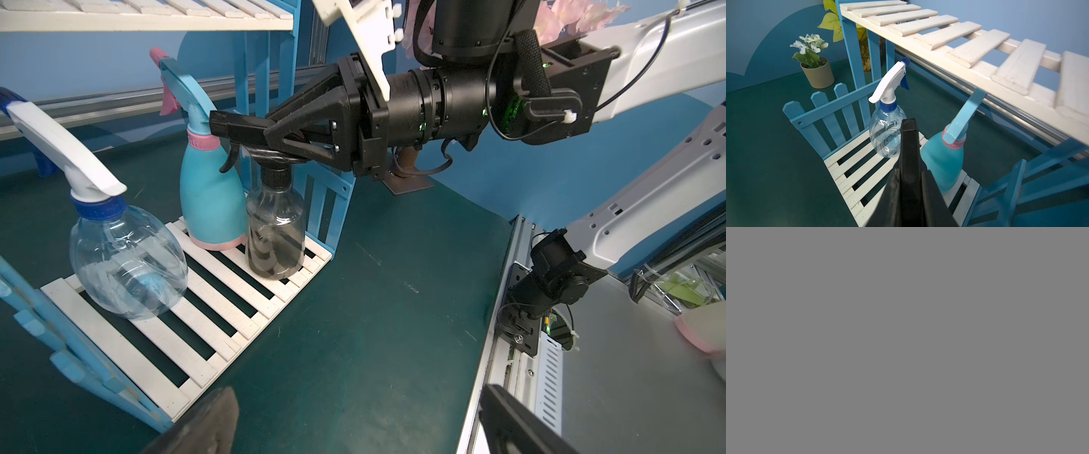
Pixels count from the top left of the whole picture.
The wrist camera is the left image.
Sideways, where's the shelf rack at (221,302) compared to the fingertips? 171 millimeters to the left
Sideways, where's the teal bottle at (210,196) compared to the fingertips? 175 millimeters to the left
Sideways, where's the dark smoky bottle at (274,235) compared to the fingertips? 100 millimeters to the left
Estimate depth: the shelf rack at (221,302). 315 millimeters
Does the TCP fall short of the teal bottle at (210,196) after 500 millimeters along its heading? no
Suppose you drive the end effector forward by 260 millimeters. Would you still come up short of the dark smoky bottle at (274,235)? no
